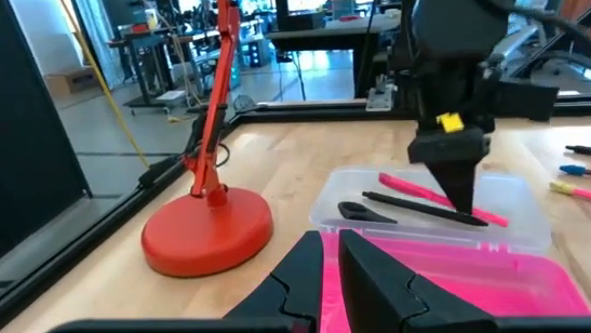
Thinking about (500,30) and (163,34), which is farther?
(163,34)

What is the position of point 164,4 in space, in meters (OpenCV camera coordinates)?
(-1.697, -2.090, 4.582)

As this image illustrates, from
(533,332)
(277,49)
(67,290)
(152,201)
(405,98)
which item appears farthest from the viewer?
(277,49)

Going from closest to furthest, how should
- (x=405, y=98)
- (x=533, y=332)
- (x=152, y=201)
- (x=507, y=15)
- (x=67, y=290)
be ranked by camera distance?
(x=533, y=332)
(x=507, y=15)
(x=67, y=290)
(x=152, y=201)
(x=405, y=98)

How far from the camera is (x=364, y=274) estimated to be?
0.077 meters

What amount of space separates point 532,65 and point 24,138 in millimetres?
2590

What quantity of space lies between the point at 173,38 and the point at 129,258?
4598mm

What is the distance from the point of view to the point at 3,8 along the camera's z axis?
2.045 m

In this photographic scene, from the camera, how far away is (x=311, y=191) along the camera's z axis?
0.496 m

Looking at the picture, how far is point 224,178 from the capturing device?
0.566 metres

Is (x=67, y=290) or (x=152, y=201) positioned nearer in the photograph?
(x=67, y=290)

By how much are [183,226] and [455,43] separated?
0.321 metres

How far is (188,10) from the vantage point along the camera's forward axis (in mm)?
4739

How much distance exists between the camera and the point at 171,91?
15.995 feet

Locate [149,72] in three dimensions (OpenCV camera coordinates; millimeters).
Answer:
(-1989, -1270, 4792)

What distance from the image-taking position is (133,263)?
0.387 meters

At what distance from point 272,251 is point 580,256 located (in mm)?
299

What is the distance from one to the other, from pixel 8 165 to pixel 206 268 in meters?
2.333

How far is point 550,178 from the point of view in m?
0.455

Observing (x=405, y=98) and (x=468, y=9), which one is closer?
(x=468, y=9)

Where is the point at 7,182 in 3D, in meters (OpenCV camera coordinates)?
(-1.699, 0.093, 2.030)

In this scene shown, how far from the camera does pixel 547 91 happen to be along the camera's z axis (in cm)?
29.8

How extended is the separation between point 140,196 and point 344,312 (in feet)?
1.166
